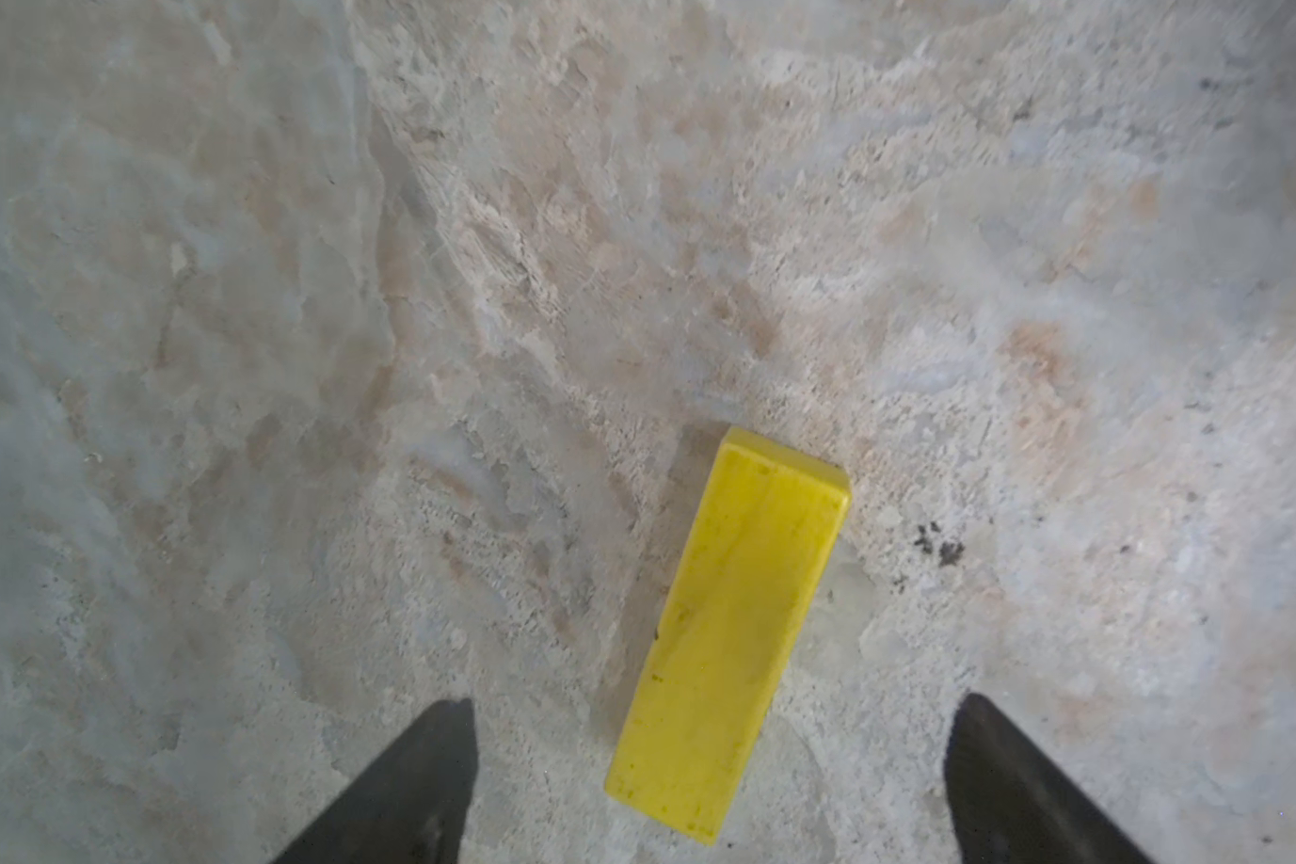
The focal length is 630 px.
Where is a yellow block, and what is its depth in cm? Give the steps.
Position in the image: (779, 497)
Opposite edges: (652, 816), (794, 450)
Apparent size = √((794 − 652)² + (816 − 450)²) = 393 px
Actual size ≈ 8.5 cm
Depth = focal length × actual size / apparent size = 630 × 8.5 / 393 = 13.6 cm
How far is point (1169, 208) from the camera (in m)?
0.118
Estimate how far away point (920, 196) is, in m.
0.124
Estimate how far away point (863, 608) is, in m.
0.140
